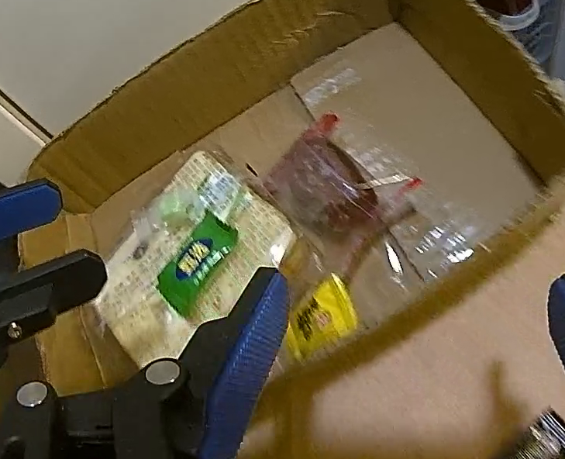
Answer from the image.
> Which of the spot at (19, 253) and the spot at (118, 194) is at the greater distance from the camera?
The spot at (118, 194).
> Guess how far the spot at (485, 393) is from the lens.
18.9 cm.
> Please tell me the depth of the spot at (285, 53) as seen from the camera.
26.4 cm.
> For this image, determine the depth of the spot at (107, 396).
8.4 cm.
